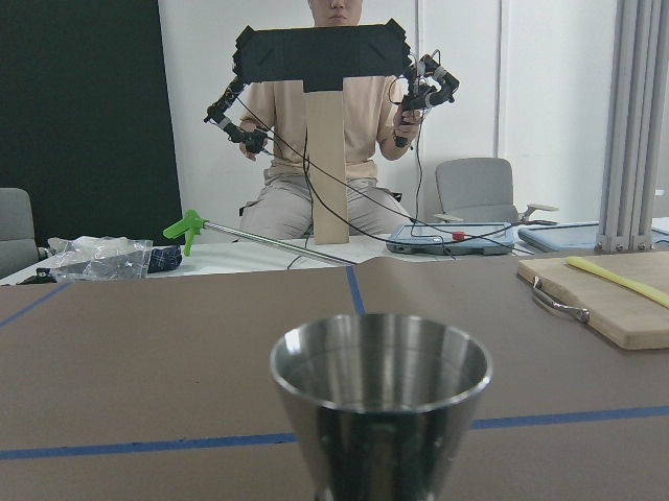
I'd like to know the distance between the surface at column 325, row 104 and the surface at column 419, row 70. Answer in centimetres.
Roughly 26.6 centimetres.
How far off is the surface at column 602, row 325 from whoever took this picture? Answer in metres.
It's about 0.436 metres away.
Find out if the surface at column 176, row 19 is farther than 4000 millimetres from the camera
no
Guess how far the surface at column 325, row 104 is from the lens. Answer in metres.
Close to 1.235 metres.
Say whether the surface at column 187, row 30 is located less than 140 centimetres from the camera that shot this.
no
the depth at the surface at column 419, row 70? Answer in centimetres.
126.7 centimetres.
